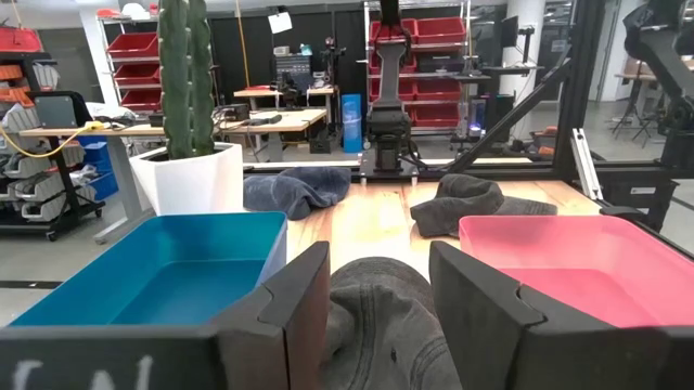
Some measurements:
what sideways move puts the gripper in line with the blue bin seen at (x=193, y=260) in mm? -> left: 226
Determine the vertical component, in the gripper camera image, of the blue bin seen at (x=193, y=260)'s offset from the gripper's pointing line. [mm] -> down: 188
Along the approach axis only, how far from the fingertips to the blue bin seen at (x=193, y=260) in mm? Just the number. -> 324
